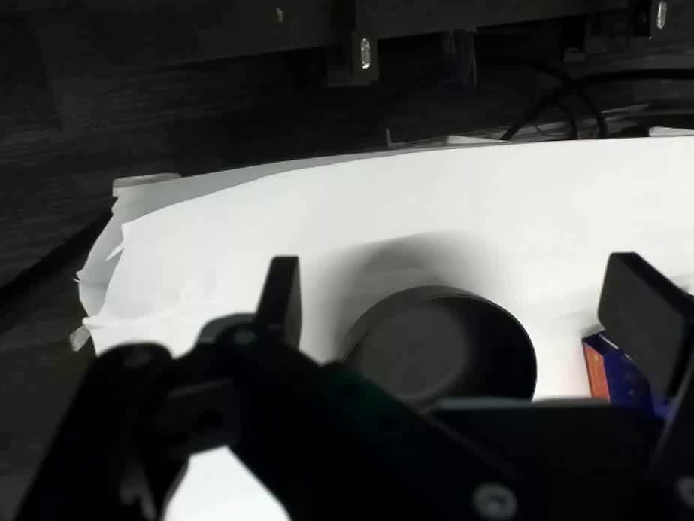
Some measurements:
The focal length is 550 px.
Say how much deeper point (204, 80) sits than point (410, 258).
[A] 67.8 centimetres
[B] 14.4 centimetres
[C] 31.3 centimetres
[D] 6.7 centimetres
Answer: [A] 67.8 centimetres
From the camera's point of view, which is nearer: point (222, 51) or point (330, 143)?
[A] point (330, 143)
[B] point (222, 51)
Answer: [B] point (222, 51)
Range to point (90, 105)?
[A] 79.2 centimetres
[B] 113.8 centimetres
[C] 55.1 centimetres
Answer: [B] 113.8 centimetres
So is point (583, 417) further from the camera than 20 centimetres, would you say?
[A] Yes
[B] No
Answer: [B] No
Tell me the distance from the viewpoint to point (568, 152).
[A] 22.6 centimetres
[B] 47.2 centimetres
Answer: [B] 47.2 centimetres
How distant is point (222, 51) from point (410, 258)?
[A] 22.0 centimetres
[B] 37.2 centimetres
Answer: [A] 22.0 centimetres
